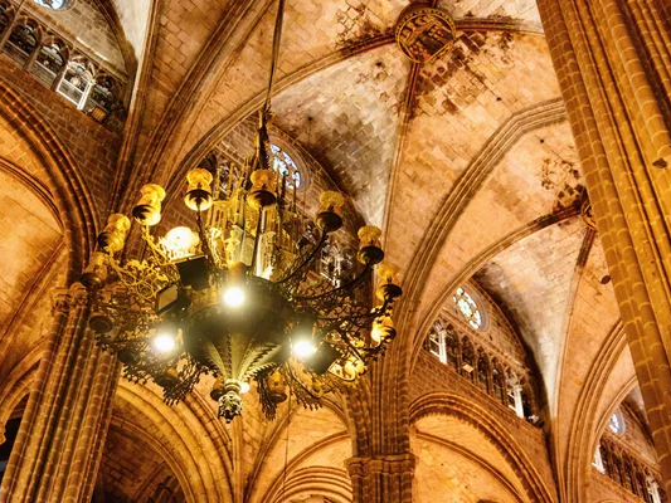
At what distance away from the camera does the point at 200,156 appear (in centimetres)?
1290

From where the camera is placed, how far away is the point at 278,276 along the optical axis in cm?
828

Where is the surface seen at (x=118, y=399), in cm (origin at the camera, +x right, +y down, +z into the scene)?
(-380, 260, 1532)

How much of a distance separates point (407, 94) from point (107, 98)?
5387 mm

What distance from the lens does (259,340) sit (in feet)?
25.4

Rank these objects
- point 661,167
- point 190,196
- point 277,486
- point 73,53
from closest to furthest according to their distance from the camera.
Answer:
point 661,167 < point 190,196 < point 73,53 < point 277,486

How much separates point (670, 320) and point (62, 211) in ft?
27.5

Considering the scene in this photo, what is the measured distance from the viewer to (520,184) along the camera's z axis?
16580 mm

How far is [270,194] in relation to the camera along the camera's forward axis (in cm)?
786

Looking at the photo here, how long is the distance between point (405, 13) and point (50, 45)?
5691 millimetres

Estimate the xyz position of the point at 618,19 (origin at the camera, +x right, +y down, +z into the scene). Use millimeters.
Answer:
(2161, -1772, 6696)

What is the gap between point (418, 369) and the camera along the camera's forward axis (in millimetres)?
15960

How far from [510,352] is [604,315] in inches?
83.9

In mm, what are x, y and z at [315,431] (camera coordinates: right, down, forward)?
(-374, 3355, 16247)

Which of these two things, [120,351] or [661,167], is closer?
[661,167]

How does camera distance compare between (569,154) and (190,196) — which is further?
(569,154)

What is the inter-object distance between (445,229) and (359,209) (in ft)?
5.76

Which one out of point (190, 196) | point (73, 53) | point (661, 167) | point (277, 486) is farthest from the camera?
point (277, 486)

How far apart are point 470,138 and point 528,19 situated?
2.62 m

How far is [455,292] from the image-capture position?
1699cm

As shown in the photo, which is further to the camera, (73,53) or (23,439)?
(73,53)

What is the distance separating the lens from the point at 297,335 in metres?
7.93

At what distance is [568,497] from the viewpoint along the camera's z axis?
17.3 m
